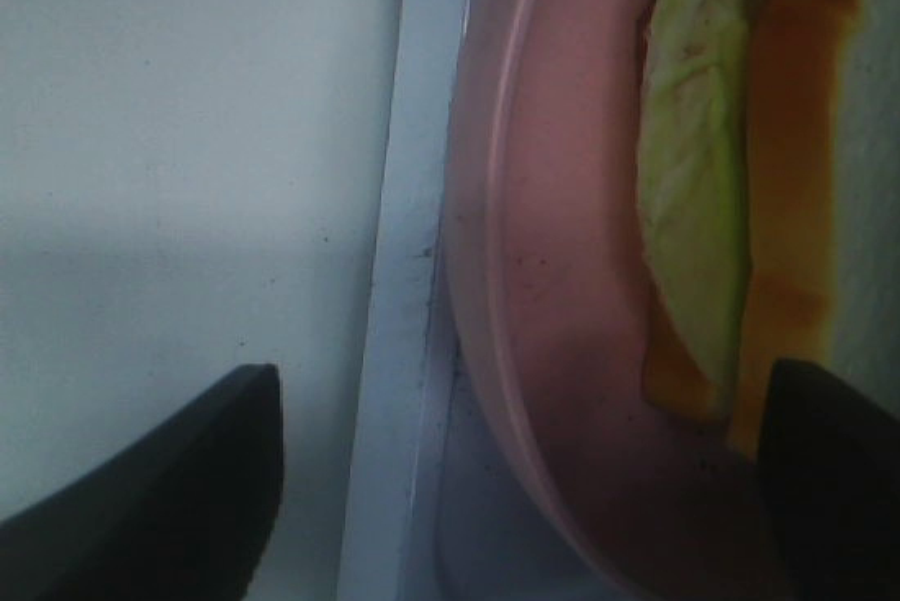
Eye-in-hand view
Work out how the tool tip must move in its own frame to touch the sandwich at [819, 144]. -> Right by 2.4 in, then up by 1.0 in, then forward by 2.3 in
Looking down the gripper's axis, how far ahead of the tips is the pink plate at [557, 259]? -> About 2.7 in
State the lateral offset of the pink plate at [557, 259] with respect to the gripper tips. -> Right by 0.3 in
